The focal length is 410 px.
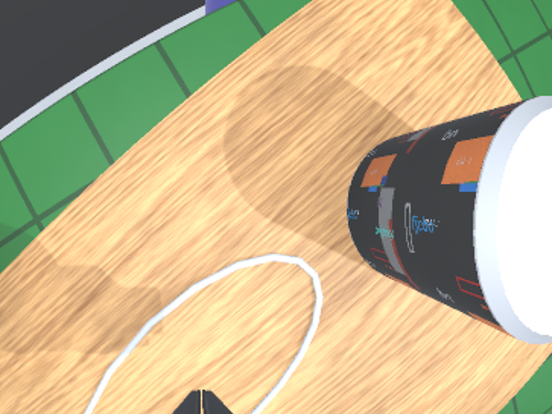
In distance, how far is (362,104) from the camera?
0.202 metres

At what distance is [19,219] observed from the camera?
0.174 metres

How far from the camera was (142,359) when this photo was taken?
187 millimetres

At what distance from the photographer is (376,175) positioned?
168 millimetres

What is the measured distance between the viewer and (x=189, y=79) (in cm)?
18.7

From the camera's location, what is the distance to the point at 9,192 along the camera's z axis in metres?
0.173

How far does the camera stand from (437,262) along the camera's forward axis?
0.120 m

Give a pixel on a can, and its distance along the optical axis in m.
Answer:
(498, 215), 0.094 m

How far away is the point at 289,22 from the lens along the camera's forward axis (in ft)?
0.638
